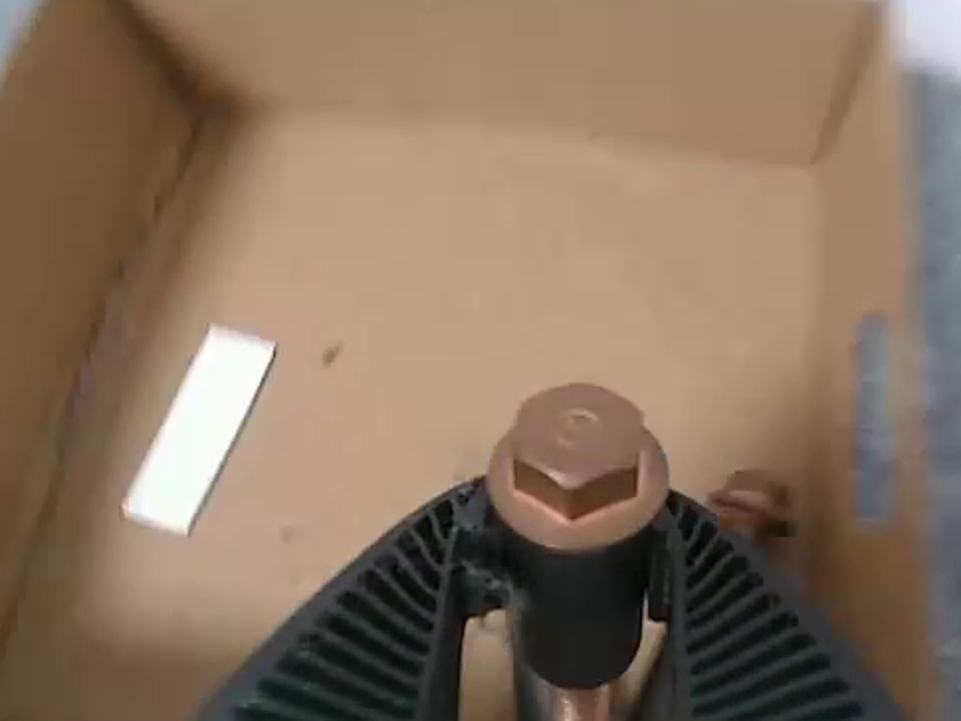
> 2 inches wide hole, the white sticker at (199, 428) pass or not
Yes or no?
Yes
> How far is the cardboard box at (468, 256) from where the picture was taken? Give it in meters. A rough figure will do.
0.25
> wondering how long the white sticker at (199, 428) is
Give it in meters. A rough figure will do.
0.05
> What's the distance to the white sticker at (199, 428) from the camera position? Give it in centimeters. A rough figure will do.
23
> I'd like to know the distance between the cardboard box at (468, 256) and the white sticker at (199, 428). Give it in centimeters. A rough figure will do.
8
